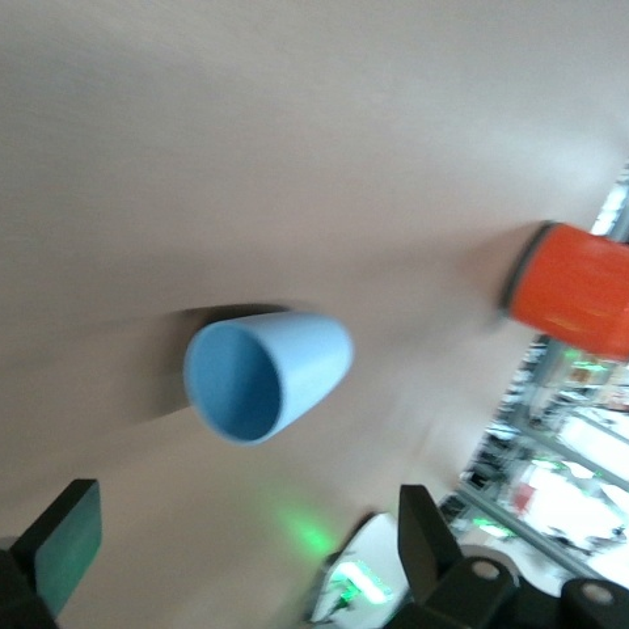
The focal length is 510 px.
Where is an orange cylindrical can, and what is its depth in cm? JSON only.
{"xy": [594, 291], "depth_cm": 76.3}
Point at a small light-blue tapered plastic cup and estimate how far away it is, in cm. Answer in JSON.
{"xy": [258, 370], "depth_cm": 34.7}
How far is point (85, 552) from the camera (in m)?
0.143
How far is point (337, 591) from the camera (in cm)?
83.8
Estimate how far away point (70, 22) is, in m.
0.185
